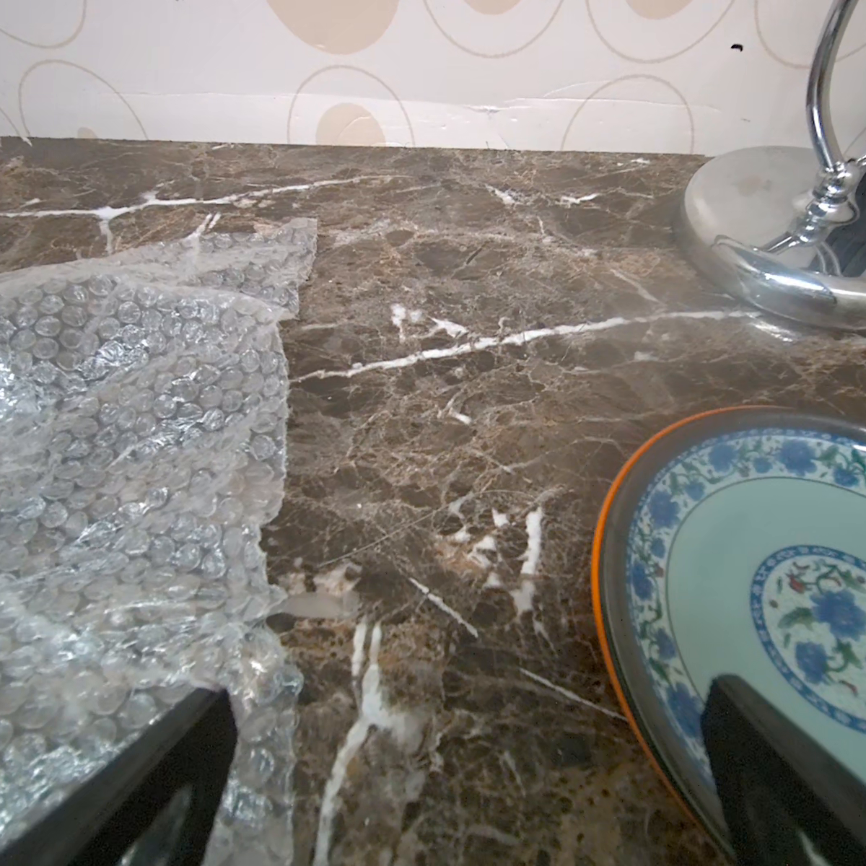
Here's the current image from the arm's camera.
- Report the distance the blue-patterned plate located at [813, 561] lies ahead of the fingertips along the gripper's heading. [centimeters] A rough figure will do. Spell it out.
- Six centimetres
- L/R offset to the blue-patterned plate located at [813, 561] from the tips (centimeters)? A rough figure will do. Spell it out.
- Right: eleven centimetres
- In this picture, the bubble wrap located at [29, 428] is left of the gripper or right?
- Left
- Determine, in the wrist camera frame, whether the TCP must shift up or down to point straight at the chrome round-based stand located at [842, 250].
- Up
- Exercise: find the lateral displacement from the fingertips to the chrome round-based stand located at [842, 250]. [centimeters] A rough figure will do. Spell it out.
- Right: nineteen centimetres
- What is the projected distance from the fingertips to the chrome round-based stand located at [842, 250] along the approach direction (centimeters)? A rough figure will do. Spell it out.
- Twenty centimetres
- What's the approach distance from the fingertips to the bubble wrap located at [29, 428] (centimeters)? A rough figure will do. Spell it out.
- Thirteen centimetres
